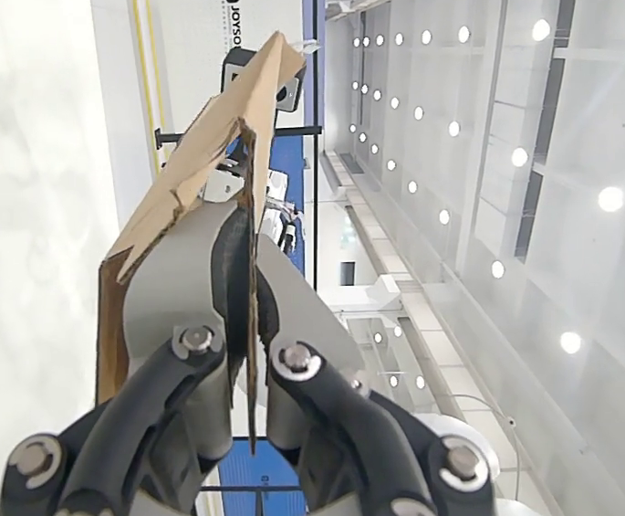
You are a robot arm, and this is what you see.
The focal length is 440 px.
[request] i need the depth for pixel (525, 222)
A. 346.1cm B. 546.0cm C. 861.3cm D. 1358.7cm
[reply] B
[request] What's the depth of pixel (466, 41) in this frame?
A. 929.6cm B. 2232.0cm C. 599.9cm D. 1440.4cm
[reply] C
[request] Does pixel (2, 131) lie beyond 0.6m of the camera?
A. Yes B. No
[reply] B
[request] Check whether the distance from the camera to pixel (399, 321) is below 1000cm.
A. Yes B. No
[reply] A
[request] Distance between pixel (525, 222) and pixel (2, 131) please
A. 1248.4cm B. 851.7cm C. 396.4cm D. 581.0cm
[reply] D
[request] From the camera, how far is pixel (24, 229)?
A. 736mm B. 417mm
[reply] B
